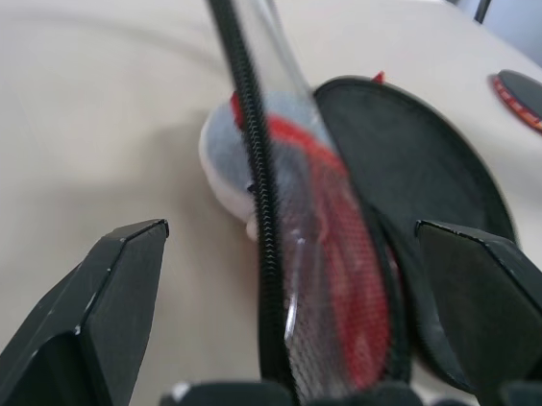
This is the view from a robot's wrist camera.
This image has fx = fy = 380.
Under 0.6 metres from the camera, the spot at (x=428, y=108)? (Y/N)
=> Y.
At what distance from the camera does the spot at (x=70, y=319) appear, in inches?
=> 2.3 inches.
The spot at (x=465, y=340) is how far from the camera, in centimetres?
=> 8.1 centimetres.
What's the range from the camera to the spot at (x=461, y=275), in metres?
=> 0.084 metres.
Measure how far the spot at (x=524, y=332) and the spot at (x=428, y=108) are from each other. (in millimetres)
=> 311 millimetres.
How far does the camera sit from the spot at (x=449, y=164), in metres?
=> 0.308 metres.
